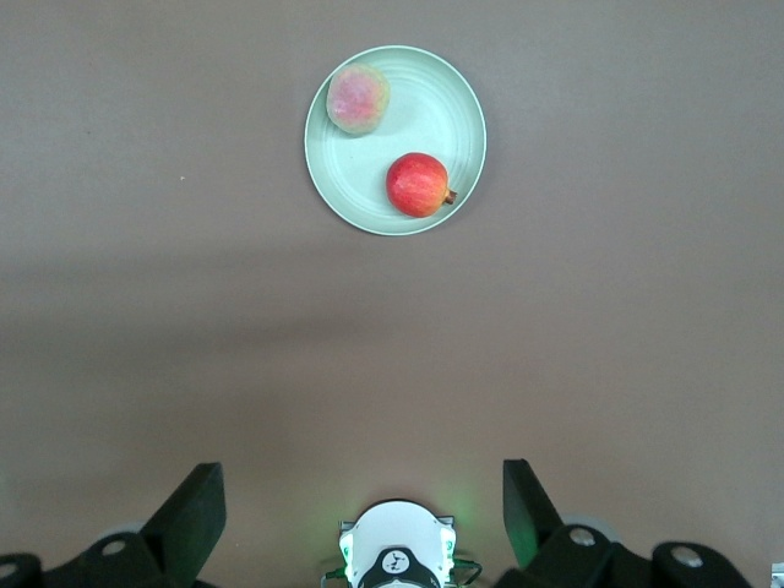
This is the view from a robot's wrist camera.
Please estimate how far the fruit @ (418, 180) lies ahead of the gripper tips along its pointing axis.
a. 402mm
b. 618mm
a
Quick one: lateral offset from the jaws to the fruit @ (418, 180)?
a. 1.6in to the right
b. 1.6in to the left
a
